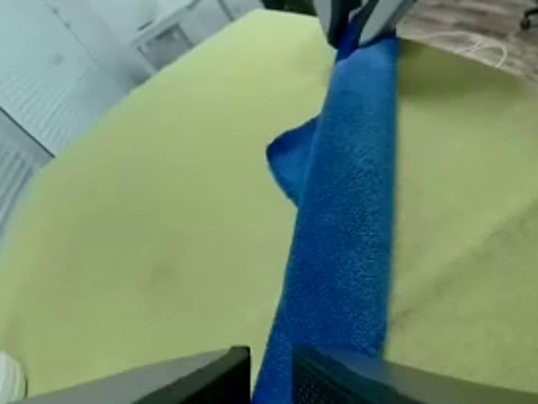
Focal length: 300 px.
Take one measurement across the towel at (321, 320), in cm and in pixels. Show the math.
Actual span ≈ 4.3 cm
Edges: (276, 316), (386, 327)
Span in pixels = √((386 - 276)² + (327 - 316)²) = 111 px
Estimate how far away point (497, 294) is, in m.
0.093
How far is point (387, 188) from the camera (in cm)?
14.2
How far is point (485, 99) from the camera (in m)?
0.150
